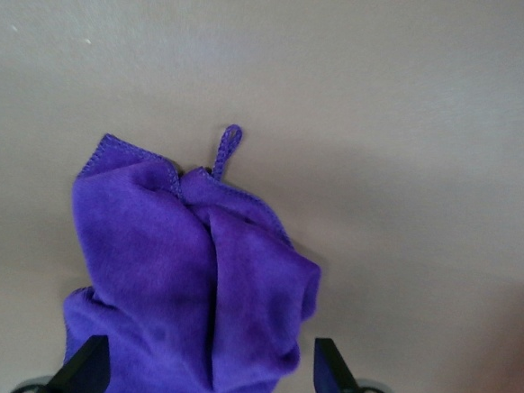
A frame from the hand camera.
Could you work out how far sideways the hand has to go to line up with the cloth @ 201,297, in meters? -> 0.011 m to the left, more or less.
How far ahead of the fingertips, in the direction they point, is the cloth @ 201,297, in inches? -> Close to 1.8 in.
